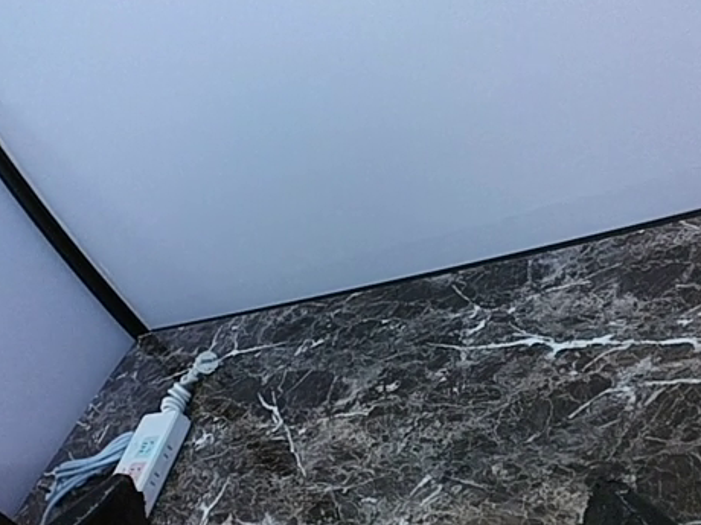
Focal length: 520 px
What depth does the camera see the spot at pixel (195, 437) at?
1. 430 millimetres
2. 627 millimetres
2

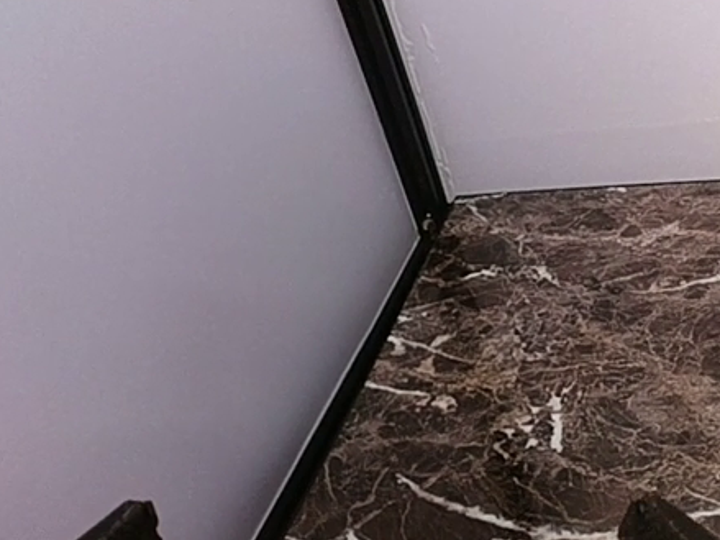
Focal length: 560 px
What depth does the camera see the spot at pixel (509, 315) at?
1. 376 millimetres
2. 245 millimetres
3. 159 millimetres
1

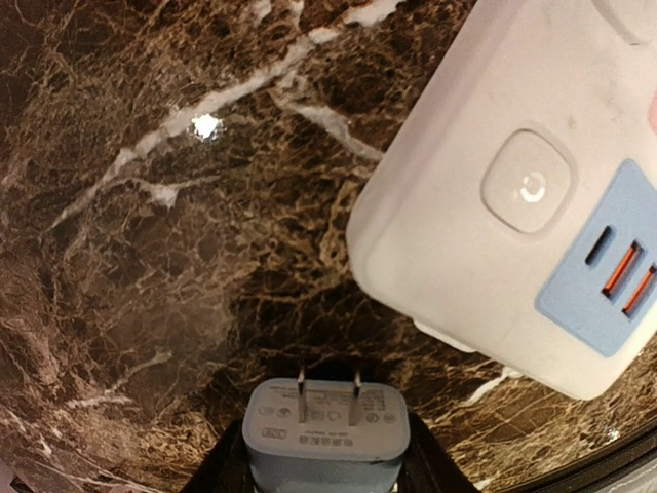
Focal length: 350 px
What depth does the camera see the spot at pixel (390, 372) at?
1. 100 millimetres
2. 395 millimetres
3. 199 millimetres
1

